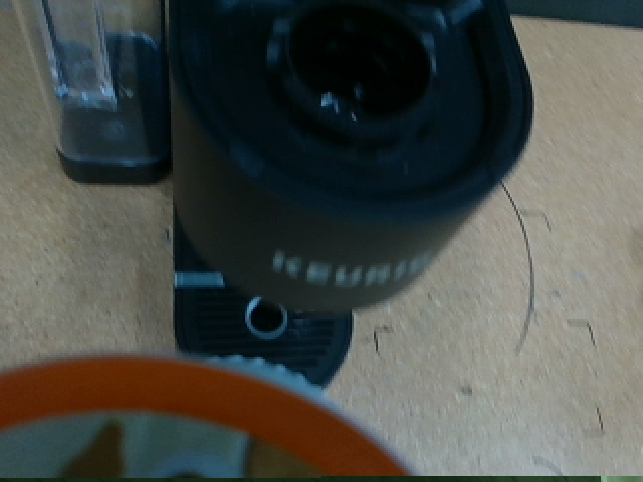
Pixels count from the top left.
Question: which is nearer, the point at (619, 288) or the point at (199, 284)
Return JSON.
Answer: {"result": "point at (199, 284)"}

Question: Tell me if the point at (416, 418) is beyond 70 cm from the camera. Return JSON.
Answer: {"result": false}

Question: Let me know the depth of the point at (308, 219). [centimetres] Return JSON.
Answer: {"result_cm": 17.8}

Question: Where along the depth axis is the point at (376, 420), counting from the camera in centimetres? Return JSON.
Answer: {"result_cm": 42.3}

Question: what depth is the point at (205, 43) at
[centimetres] Return JSON.
Answer: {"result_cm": 19.1}

Question: Checking: how far is the point at (332, 127) from my camera right now in centimetres? Return JSON.
Answer: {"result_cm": 18.7}

Question: If I drew a straight line from the point at (308, 219) to the point at (205, 43), how long would it be in centimetres? Return JSON.
Answer: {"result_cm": 6.5}

